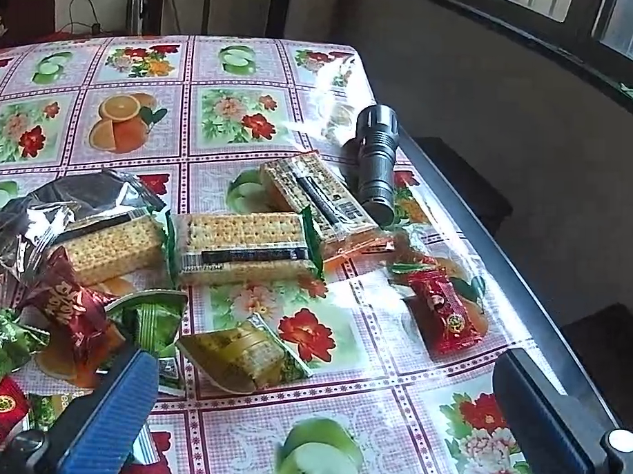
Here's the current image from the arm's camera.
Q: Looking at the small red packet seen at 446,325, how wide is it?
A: 1.4 inches.
